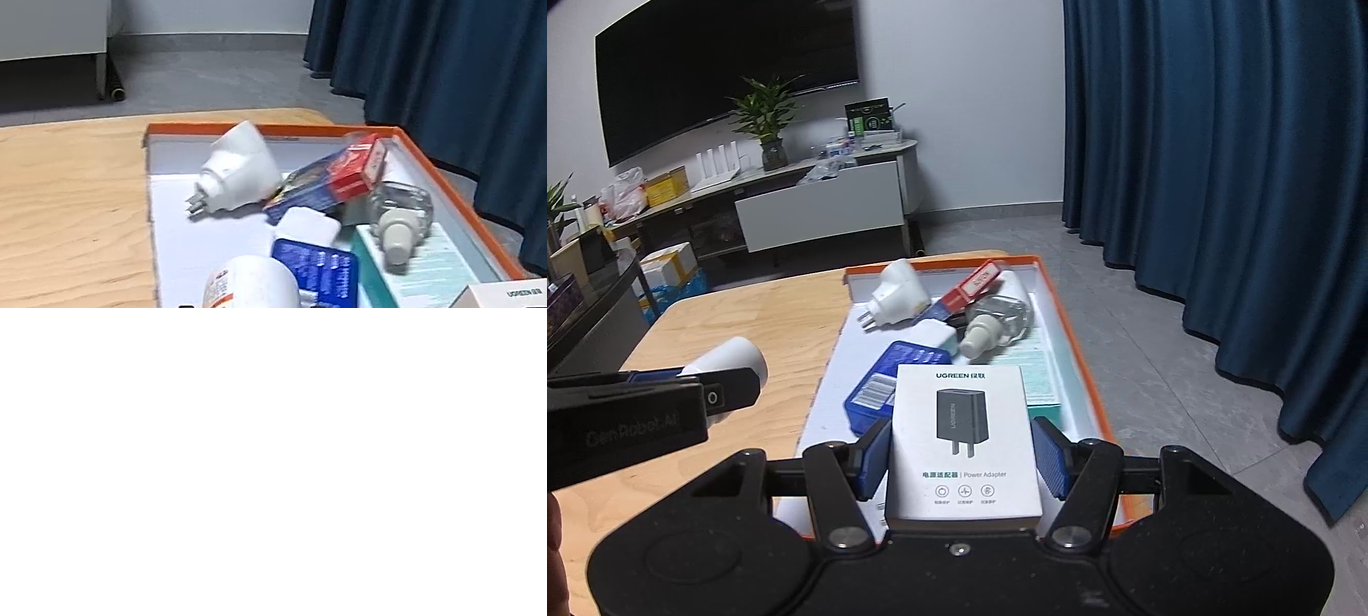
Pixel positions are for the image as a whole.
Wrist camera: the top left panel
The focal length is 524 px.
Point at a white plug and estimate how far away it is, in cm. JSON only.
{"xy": [238, 170], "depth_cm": 38.4}
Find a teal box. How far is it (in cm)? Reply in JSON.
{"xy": [423, 283], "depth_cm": 31.7}
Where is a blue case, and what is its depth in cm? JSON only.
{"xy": [322, 276], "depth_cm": 31.1}
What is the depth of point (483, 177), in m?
1.153
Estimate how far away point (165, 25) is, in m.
1.723
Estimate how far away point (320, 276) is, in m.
0.310
